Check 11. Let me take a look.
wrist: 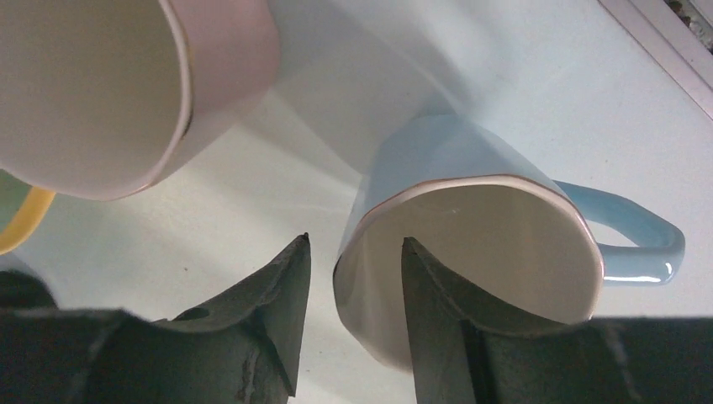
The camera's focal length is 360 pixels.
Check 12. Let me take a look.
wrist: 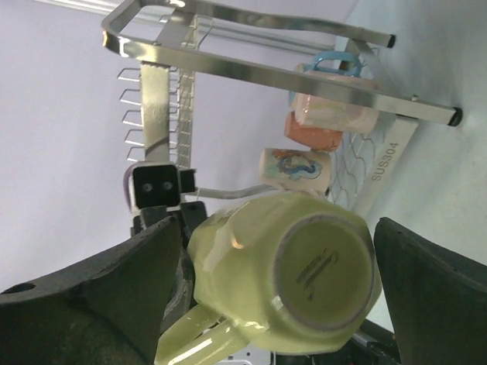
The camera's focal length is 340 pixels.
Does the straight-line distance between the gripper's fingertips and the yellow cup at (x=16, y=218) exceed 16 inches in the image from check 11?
no
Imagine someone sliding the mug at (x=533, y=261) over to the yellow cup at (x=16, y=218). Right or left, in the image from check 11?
left
